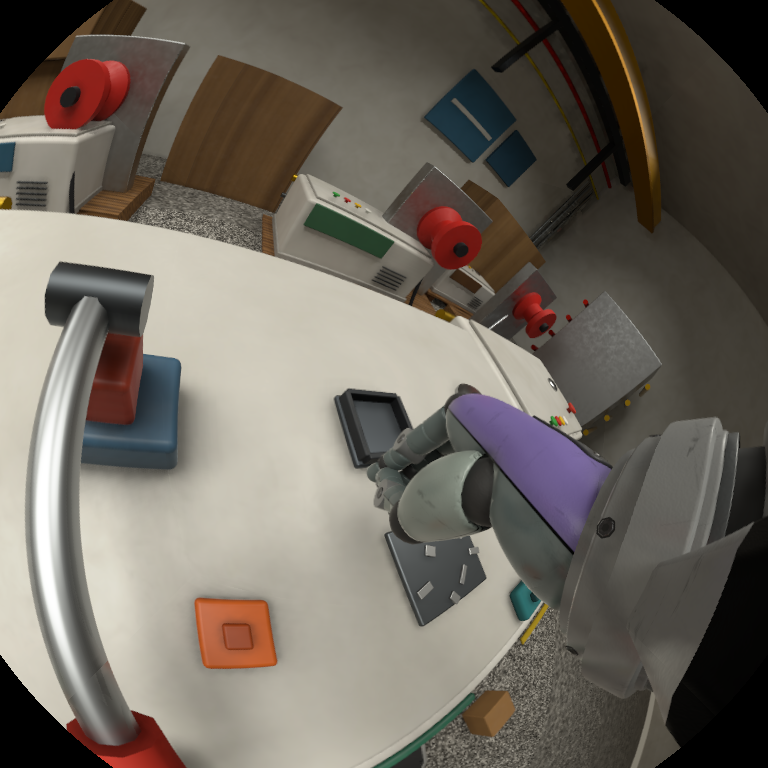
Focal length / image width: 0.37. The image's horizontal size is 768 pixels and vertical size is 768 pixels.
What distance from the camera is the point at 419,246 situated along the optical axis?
2.148 metres

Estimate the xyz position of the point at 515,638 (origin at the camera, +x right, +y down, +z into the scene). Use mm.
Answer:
(219, 424, 298)

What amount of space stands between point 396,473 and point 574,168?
6533 mm

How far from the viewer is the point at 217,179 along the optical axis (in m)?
1.856

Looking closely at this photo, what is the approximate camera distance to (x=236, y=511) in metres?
0.206

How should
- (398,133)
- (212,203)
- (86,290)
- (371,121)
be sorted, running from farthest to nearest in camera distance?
(398,133) → (371,121) → (212,203) → (86,290)

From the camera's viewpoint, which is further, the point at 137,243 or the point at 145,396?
the point at 137,243

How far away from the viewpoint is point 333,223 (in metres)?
1.599

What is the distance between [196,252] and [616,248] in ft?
21.927

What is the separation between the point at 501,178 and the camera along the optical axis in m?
3.510

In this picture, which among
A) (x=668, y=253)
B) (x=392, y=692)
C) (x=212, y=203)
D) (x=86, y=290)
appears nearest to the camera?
(x=86, y=290)

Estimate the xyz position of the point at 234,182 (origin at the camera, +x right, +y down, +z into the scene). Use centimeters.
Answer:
(-143.2, -193.0, 196.2)

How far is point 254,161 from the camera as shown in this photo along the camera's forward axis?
1869 millimetres

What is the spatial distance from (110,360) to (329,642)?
276mm

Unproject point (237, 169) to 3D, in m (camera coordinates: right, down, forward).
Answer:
(-1.374, -2.011, 1.865)

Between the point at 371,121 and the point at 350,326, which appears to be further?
the point at 371,121

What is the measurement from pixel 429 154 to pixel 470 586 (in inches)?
176.03

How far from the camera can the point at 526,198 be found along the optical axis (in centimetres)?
401.1

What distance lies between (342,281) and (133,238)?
1.408ft

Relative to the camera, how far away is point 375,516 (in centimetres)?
29.2

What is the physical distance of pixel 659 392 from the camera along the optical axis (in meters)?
3.325

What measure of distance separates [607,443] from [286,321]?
225.73 inches

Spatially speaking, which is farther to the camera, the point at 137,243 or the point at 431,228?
the point at 431,228
